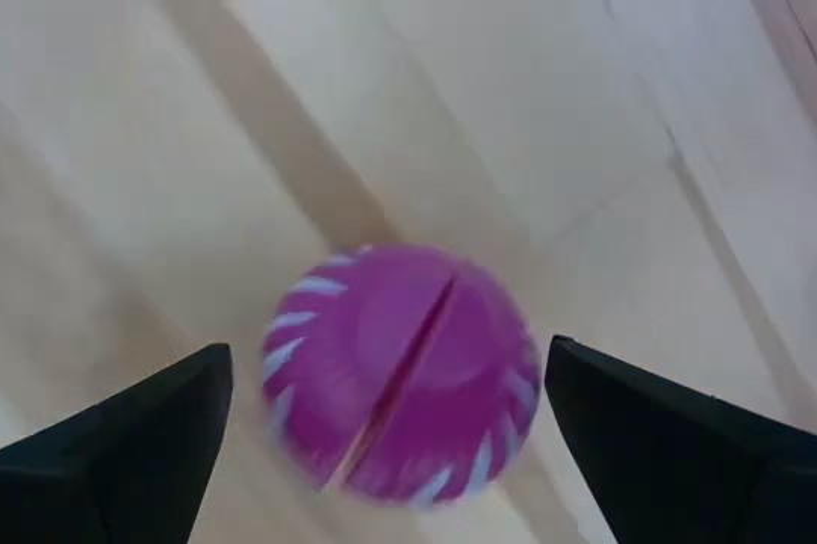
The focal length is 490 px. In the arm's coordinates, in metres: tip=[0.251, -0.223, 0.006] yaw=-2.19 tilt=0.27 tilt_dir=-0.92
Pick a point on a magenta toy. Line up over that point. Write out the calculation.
Magenta toy: at (401, 386)
Going straight down, the gripper lands at: (385, 362)
Gap right in the picture ≈ -0.002 m
Gap up in the picture ≈ 0.002 m
Picture right, in the arm's axes = (cos(yaw), sin(yaw)) = (cos(-2.19), sin(-2.19)) = (-0.580, -0.814)
Picture up, in the arm's axes = (-sin(yaw), cos(yaw)) = (0.814, -0.580)
Move = gap right × picture right + gap up × picture up = -0.002 × (-0.580, -0.814) + 0.002 × (0.814, -0.580) = (0.003, 0.000) m
Target = tip + move = (0.251, -0.223) + (0.003, 0.000) = (0.254, -0.223) m
Distance to move = √(0.003² + 0.000²) = 0.003 m
Already lined up (within 0.02 m)? 0.003 < 0.02, so yes
